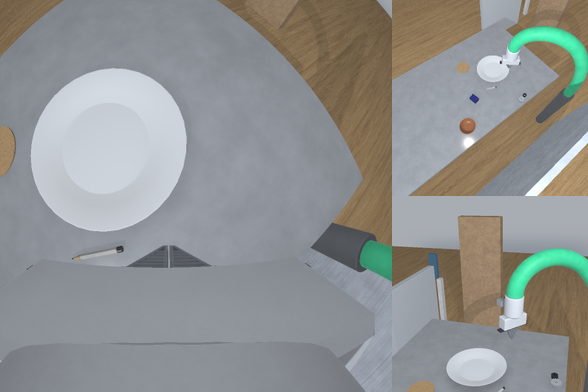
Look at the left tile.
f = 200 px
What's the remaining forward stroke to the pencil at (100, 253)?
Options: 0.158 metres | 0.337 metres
0.158 metres
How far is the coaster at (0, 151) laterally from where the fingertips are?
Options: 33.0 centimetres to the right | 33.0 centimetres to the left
33.0 centimetres to the left
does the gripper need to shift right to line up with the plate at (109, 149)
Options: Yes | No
No
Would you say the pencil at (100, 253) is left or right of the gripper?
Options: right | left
left
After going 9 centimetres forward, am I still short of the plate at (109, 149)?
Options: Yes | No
Yes
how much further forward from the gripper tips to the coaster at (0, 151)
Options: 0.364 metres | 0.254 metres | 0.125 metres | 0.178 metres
0.178 metres
